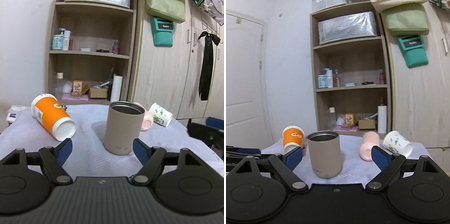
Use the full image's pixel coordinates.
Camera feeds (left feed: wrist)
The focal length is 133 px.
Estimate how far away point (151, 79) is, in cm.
71.7
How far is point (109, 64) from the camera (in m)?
0.977
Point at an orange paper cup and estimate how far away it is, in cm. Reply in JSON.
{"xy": [52, 116], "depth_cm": 29.2}
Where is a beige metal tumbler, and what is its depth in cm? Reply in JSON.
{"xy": [123, 127], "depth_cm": 24.8}
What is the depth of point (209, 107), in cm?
90.6
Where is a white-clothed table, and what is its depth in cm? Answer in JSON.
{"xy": [89, 156], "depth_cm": 26.2}
